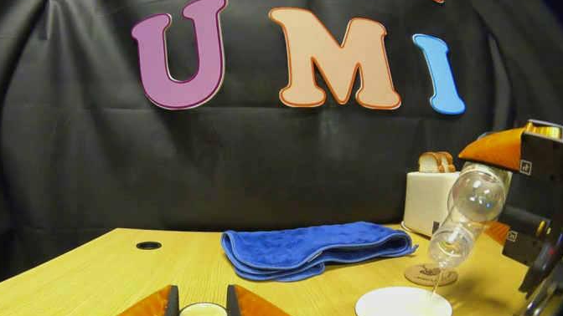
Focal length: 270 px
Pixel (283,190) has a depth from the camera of 65.2 centimetres.
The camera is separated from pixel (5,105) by 34.5 centimetres.
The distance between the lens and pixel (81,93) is 53.8 centimetres.
